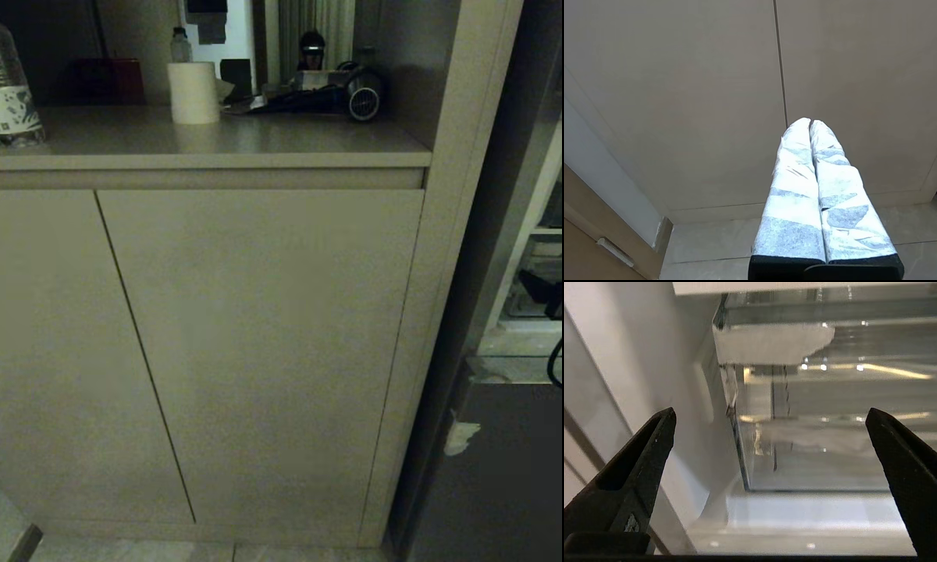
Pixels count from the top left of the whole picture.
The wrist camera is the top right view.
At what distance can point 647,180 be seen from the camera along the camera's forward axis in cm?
83.9

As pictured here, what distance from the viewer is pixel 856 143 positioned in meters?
0.737

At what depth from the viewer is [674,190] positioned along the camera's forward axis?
2.895 feet

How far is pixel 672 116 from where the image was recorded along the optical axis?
0.678m

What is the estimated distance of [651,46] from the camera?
0.555 metres

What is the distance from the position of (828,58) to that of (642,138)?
48.4cm

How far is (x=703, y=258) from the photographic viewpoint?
929 millimetres

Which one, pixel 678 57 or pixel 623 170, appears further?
pixel 623 170

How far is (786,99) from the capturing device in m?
0.642

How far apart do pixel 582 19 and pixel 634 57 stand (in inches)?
3.76

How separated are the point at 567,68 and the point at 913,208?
3.515 ft

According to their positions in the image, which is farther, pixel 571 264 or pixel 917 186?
pixel 917 186

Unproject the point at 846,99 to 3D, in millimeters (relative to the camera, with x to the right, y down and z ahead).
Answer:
(226, -96, 638)

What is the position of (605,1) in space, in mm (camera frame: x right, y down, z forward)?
(-240, -231, 499)

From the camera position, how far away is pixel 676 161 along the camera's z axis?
0.789 m

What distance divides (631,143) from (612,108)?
10.9cm

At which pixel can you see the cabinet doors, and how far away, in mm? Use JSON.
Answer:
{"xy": [775, 72], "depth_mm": 593}

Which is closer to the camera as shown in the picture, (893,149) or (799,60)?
(799,60)
